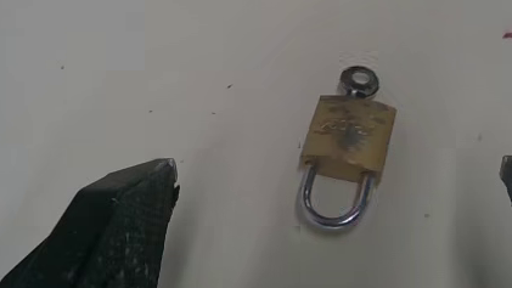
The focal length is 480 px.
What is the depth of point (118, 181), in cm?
8.3
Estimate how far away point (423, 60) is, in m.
0.153
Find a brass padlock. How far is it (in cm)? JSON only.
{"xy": [347, 140], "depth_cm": 13.0}
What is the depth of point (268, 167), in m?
0.138
